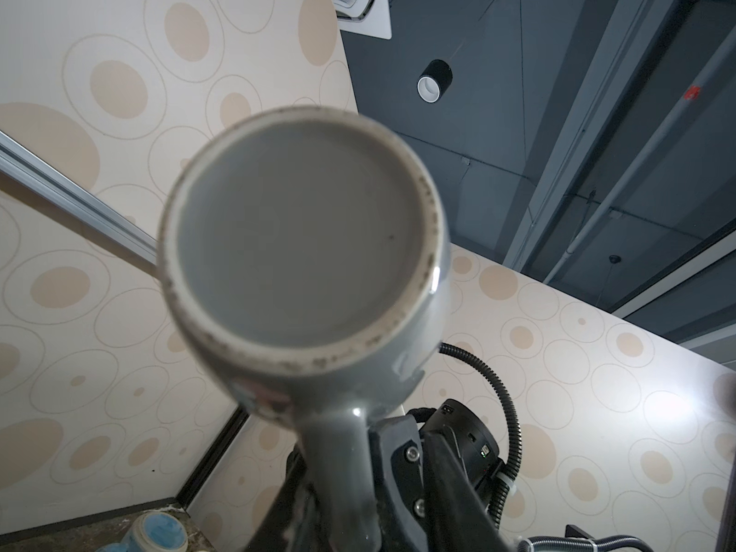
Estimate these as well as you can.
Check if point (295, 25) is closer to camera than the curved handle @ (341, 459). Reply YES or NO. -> NO
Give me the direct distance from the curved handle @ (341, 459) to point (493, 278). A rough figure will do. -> 0.90 meters
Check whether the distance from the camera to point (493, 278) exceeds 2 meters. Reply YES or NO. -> NO
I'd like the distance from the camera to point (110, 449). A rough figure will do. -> 0.58 meters
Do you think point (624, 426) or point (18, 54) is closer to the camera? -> point (18, 54)
